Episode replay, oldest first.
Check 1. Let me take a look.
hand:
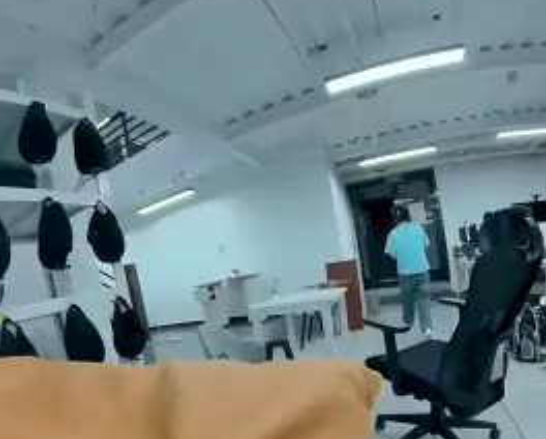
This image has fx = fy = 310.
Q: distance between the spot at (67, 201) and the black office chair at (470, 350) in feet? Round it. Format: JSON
{"result_ft": 5}
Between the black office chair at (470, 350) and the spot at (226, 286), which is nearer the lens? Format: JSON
{"result": "black office chair at (470, 350)"}
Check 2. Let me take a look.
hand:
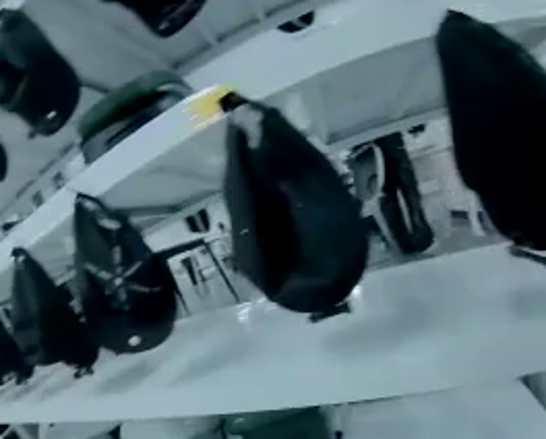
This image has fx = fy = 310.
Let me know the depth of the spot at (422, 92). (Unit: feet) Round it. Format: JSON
{"result_ft": 2}
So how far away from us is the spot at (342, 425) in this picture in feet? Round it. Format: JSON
{"result_ft": 3}
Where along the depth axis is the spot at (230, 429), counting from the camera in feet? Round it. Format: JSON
{"result_ft": 2}
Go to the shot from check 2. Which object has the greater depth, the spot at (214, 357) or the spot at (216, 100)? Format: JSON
{"result": "spot at (214, 357)"}
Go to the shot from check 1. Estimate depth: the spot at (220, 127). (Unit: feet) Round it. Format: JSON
{"result_ft": 13}
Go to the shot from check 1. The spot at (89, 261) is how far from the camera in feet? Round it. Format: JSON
{"result_ft": 5}
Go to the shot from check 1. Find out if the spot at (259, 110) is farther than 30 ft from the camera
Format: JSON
{"result": false}
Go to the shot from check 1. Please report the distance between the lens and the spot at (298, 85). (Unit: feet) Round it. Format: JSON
{"result_ft": 12}
